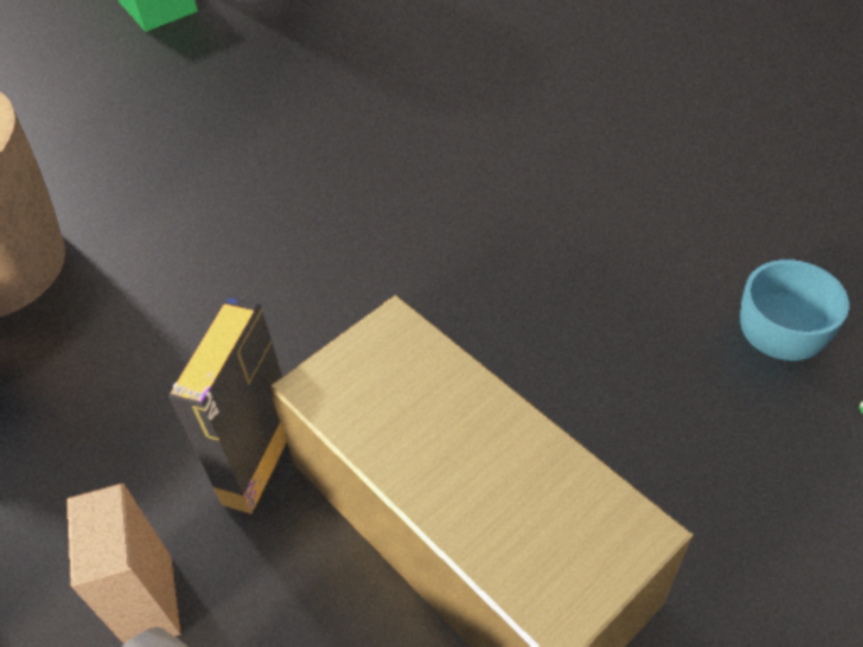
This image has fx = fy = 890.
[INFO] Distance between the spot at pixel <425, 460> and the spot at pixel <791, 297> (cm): 18.3 cm
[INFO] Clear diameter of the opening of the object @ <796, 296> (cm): 3.4 cm
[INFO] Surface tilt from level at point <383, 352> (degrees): 0 degrees
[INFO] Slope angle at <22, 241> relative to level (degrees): 84 degrees
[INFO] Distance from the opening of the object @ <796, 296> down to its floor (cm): 1.6 cm
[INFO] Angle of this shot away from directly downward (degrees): 39 degrees
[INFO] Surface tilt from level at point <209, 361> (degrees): 0 degrees
